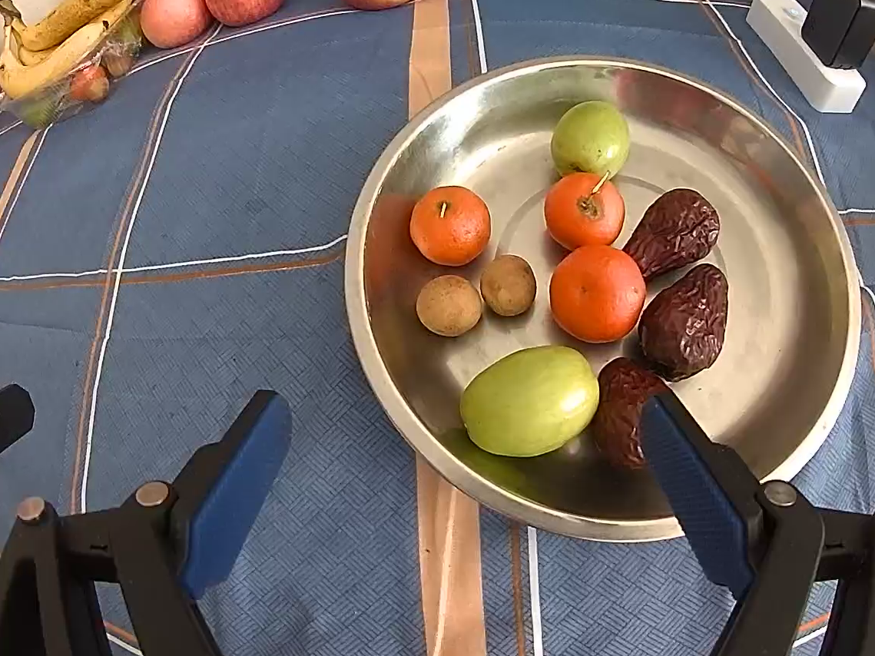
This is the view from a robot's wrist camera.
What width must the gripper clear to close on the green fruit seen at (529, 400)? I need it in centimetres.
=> About 5.0 centimetres
